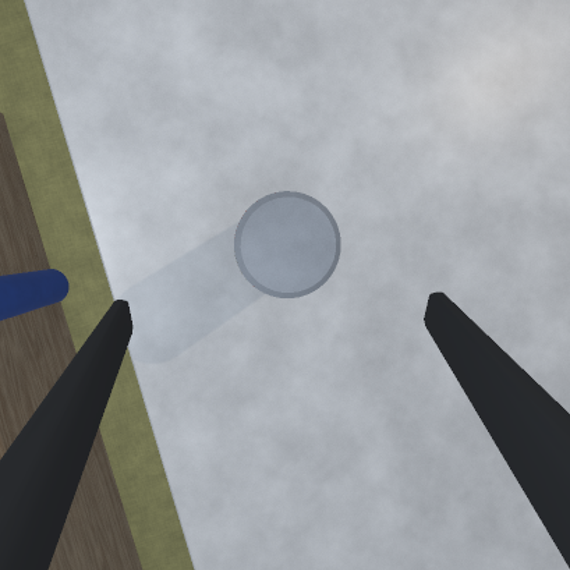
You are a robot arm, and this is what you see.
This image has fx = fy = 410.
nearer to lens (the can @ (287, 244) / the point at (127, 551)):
The can @ (287, 244)
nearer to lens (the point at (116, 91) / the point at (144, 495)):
The point at (116, 91)
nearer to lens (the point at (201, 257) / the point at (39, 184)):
The point at (201, 257)
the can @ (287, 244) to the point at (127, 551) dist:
1.14 m
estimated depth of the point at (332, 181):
0.37 m
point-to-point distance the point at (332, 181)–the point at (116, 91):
0.21 m
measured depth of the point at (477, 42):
0.37 m
